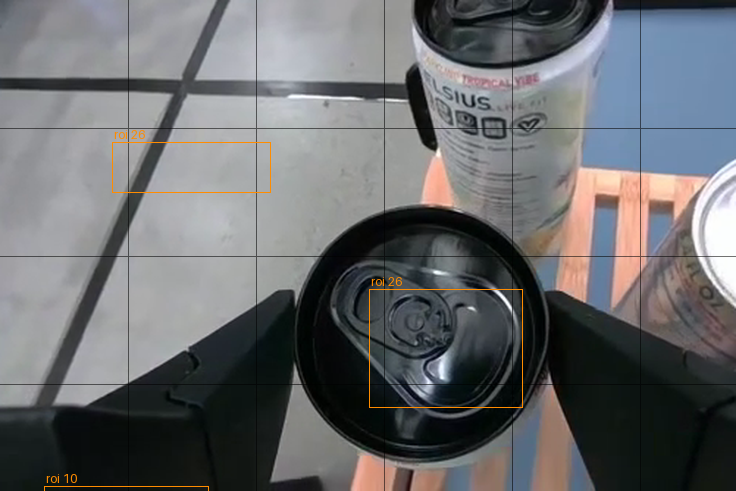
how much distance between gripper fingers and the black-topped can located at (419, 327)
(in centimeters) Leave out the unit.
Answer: 1.3
